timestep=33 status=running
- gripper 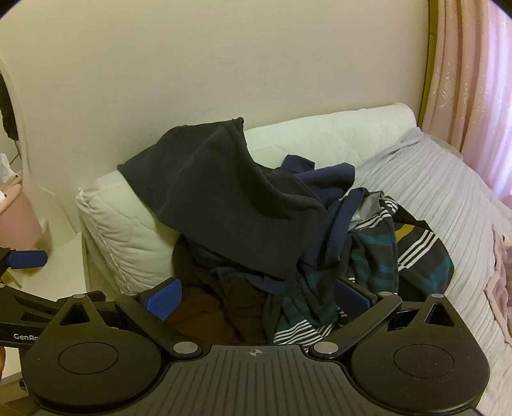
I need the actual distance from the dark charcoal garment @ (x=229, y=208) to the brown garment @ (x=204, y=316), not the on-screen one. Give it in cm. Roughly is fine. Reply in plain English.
The distance from the dark charcoal garment @ (x=229, y=208) to the brown garment @ (x=204, y=316) is 21 centimetres.
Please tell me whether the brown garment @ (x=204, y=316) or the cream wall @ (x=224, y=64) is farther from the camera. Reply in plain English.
Looking at the brown garment @ (x=204, y=316) and the cream wall @ (x=224, y=64), the one further back is the cream wall.
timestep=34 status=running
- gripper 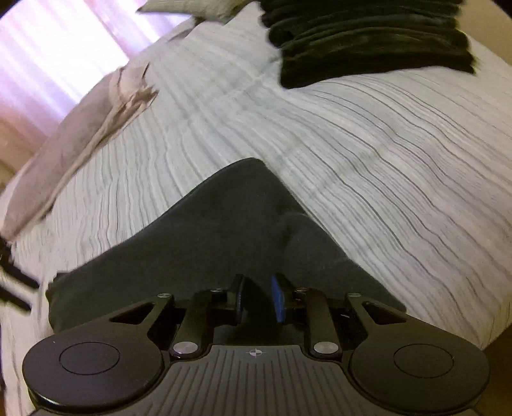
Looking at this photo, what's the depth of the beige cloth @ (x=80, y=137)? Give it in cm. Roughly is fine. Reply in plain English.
The distance from the camera to the beige cloth @ (x=80, y=137) is 44 centimetres.
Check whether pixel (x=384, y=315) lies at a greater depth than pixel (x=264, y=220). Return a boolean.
False
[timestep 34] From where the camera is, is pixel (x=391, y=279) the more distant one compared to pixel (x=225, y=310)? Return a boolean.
True
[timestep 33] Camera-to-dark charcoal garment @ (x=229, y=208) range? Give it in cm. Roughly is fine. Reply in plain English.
Looking through the camera, the dark charcoal garment @ (x=229, y=208) is about 39 centimetres away.
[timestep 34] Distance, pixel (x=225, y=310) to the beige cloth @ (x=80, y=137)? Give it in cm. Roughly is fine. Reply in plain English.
The 3D distance between pixel (x=225, y=310) and the beige cloth @ (x=80, y=137) comes to 59 centimetres.
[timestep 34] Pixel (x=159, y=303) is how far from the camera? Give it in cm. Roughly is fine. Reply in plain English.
Pixel (x=159, y=303) has a depth from the camera of 8 centimetres.
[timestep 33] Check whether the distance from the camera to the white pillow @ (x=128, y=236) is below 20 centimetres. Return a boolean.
False
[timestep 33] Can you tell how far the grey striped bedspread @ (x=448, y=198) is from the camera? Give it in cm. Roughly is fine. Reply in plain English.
The range from the camera to the grey striped bedspread @ (x=448, y=198) is 47 centimetres.
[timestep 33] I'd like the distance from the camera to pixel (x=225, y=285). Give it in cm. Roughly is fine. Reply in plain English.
Relative to the camera, pixel (x=225, y=285) sits at a depth of 41 centimetres.
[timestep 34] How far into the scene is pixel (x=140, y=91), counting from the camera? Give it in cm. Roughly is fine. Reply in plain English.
The z-distance from the camera to pixel (x=140, y=91) is 41 centimetres.
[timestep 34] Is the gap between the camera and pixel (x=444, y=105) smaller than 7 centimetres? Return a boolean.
False
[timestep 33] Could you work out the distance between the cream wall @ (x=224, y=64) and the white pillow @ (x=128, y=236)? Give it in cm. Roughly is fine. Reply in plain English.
The distance from the cream wall @ (x=224, y=64) to the white pillow @ (x=128, y=236) is 45 centimetres.
